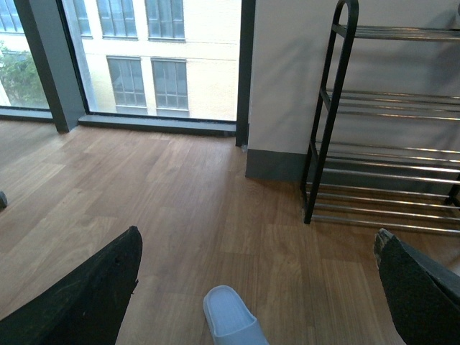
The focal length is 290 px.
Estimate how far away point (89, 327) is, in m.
0.070
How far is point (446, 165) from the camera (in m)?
0.903
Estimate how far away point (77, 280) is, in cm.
7.1
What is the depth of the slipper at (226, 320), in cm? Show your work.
Physical span: about 8.8 cm
Edges: (209, 326), (250, 313)
Apparent span = sqrt((250 - 209)^2 + (326 - 313)^2) = 43 px
Distance = focal length * physical span / apparent span = 290 * 8.8 / 43 = 59.3 cm
